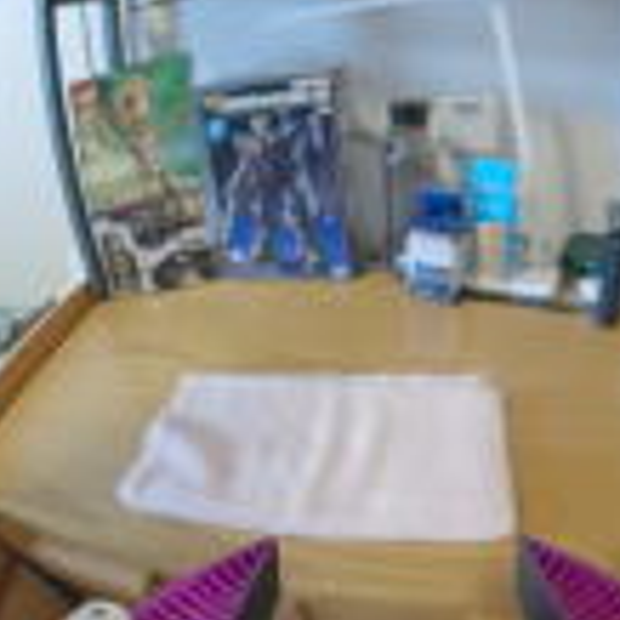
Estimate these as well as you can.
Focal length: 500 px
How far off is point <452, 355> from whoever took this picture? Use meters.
Close to 0.557 m.

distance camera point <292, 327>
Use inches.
Depth: 25.8 in.

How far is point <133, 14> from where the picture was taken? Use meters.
I'd say 0.756 m.

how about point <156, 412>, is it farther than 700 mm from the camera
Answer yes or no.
no

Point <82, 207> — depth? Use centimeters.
It's roughly 73.7 cm from the lens.

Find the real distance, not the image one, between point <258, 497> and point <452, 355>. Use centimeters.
27.8 cm or so.

